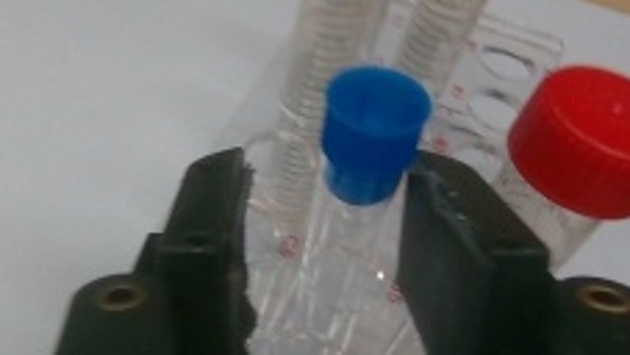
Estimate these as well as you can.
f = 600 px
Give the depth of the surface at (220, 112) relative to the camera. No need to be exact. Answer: Around 25 cm
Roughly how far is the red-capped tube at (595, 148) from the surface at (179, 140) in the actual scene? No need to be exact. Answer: Around 18 cm
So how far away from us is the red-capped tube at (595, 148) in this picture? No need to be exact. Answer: Around 8 cm
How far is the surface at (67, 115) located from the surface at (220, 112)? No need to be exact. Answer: Around 6 cm
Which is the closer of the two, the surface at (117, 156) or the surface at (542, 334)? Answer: The surface at (542, 334)
